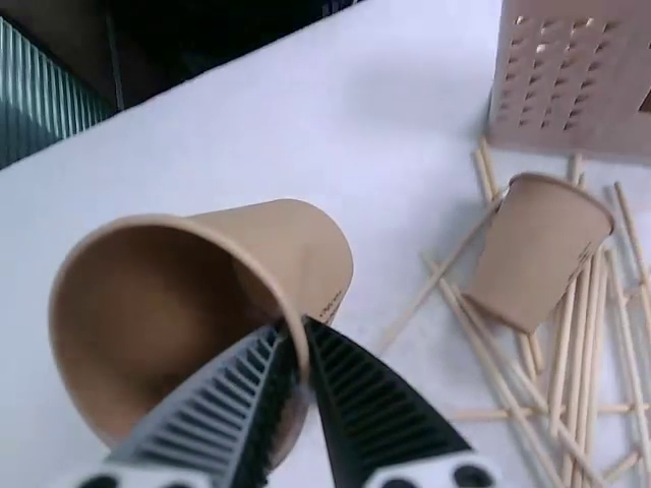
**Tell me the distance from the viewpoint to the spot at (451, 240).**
33.6 cm

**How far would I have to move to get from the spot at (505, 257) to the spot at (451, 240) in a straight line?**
6.4 cm

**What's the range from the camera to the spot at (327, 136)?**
37.7 cm

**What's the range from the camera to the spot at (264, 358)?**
12.3 cm

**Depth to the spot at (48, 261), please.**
41.5 cm

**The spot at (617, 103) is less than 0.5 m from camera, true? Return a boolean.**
true

